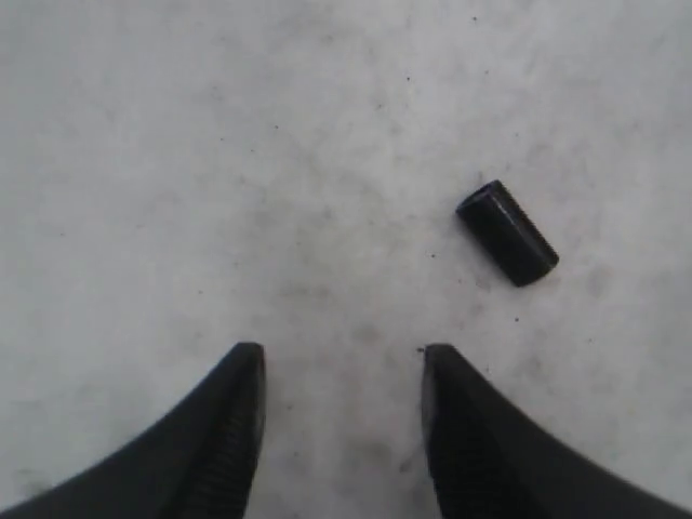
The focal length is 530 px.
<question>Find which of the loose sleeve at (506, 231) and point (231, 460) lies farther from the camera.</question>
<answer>The loose sleeve at (506, 231).</answer>
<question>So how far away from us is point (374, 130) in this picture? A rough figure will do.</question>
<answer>Approx. 7 inches.</answer>
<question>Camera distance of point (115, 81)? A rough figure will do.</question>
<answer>Approx. 7 inches.</answer>
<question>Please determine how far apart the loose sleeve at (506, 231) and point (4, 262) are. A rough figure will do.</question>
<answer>Approx. 7 inches.</answer>
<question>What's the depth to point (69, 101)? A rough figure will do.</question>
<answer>Approx. 7 inches.</answer>
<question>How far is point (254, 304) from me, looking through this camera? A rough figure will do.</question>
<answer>Approx. 7 inches.</answer>
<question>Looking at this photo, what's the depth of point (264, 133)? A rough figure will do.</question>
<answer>Approx. 7 inches.</answer>
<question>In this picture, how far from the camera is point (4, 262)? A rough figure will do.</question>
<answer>Approx. 7 inches.</answer>
